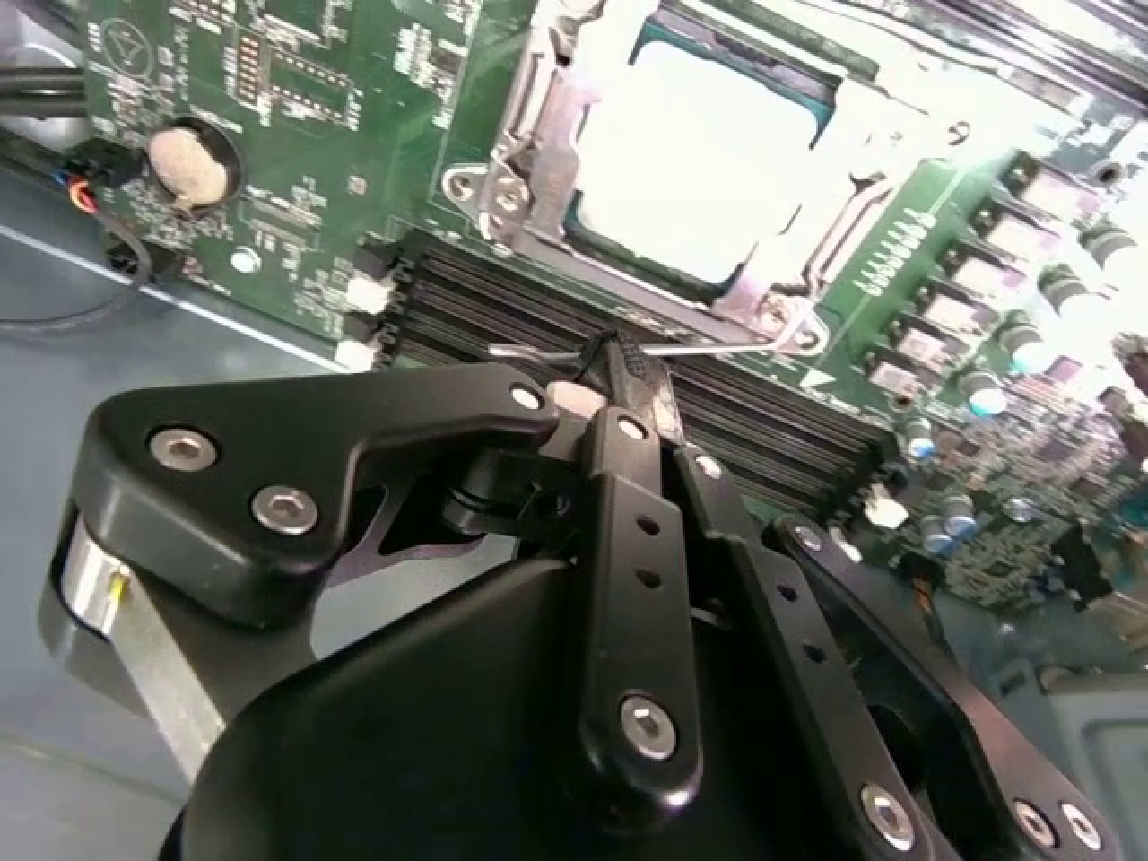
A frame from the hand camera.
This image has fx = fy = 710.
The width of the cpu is 4.7 cm.
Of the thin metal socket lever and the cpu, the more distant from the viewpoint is the thin metal socket lever.
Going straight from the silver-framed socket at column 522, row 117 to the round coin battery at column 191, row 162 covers 8.7 cm.
